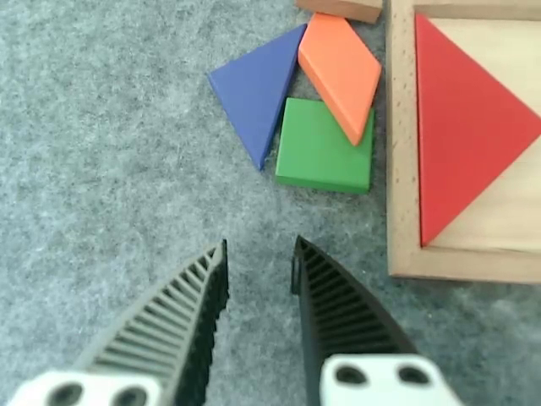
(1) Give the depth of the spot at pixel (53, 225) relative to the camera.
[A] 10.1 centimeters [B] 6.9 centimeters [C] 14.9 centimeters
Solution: C
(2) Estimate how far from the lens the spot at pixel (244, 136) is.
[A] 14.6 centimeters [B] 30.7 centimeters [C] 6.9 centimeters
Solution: A
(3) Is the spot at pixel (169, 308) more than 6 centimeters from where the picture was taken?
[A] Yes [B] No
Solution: A
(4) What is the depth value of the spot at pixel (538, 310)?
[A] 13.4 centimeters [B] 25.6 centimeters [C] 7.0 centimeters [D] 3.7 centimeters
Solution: A
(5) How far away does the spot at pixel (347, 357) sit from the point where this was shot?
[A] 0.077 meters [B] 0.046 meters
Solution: A
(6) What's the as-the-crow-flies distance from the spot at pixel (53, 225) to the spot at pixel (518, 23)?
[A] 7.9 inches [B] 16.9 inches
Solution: A
